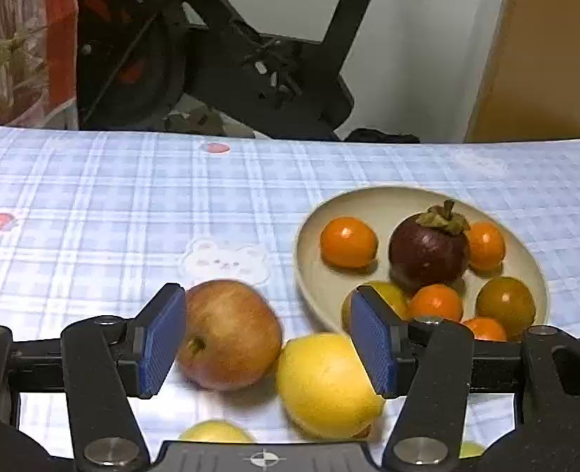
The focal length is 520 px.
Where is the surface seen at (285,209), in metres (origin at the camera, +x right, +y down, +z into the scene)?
(-0.004, -0.022, 0.438)

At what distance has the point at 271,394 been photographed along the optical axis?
298mm

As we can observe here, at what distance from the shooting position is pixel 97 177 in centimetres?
43.9

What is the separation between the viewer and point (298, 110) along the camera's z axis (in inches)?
44.60

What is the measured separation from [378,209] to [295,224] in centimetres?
6.9

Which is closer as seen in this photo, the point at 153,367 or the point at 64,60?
the point at 153,367

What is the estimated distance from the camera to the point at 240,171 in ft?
1.547

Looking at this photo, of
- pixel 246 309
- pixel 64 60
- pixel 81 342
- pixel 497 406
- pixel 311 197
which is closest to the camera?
pixel 81 342

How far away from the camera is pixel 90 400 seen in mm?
74

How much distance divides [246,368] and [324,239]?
0.134 meters

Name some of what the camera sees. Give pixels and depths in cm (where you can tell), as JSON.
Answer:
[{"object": "blue plaid cloth", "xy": [78, 217], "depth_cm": 39.3}, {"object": "dark mangosteen", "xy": [429, 250], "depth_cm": 33.6}, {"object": "exercise bike", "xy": [248, 20]}, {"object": "red apple", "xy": [229, 332], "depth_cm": 26.5}, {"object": "yellow lemon", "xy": [328, 385], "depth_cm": 25.3}, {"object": "beige plate", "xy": [317, 260], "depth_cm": 38.0}]

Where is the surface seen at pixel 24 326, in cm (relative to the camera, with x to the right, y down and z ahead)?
(-16.8, 6.2, 30.4)

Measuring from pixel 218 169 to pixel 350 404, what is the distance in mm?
279

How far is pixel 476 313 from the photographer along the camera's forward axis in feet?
1.097

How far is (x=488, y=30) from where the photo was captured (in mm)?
1104

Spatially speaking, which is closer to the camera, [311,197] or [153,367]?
[153,367]

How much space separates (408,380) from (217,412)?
205 millimetres

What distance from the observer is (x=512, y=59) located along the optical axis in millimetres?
646
